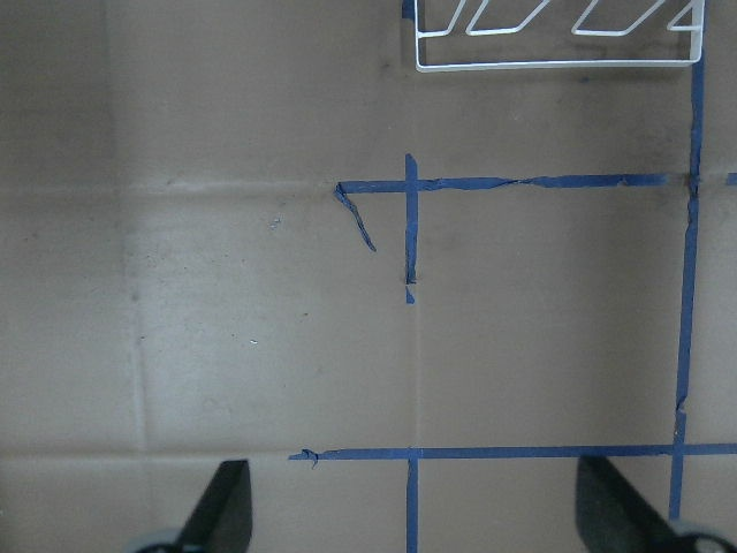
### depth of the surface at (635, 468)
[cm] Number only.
48.8

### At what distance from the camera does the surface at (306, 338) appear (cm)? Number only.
47.8

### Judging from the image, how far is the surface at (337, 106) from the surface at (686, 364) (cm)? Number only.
38.0

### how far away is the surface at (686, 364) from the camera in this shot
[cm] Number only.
47.4

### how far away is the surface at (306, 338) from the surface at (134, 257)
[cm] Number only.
16.7

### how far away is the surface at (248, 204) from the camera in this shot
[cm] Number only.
46.4

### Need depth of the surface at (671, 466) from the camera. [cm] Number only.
48.7

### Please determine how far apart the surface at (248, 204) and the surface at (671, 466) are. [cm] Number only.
44.8

